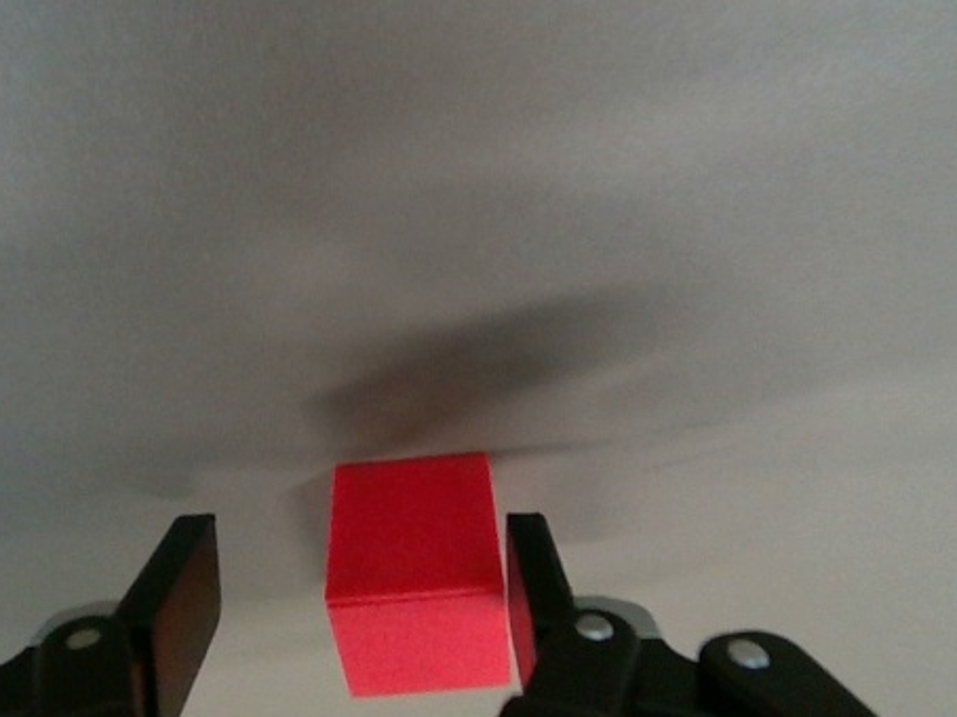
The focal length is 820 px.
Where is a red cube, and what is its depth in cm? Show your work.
Location: (416, 606)
Opposite edges: (403, 460), (423, 691)
Span in the image = √((423 − 403)² + (691 − 460)²) = 232 px
True span ≈ 4.9 cm
Distance from the camera = focal length × true span / span in the image = 820 × 4.9 / 232 = 17.3 cm
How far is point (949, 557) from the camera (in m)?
0.218
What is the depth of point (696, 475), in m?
0.199
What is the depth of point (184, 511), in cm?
20.2
